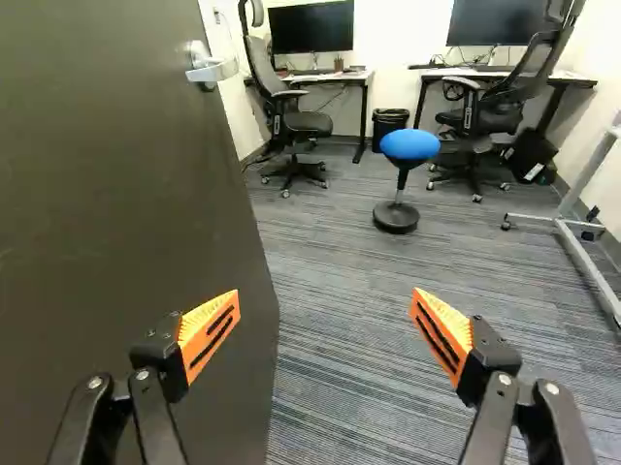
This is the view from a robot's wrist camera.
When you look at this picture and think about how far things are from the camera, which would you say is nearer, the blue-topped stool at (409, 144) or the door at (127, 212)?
The door is the nearer one.

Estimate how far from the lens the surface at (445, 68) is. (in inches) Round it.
Depth: 80 inches.

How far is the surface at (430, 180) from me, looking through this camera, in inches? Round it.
Maybe 78 inches.

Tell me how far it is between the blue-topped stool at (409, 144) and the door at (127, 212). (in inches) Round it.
Just about 51 inches.

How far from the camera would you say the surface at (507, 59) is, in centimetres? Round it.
Around 194 centimetres.

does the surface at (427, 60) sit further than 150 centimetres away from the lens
Yes

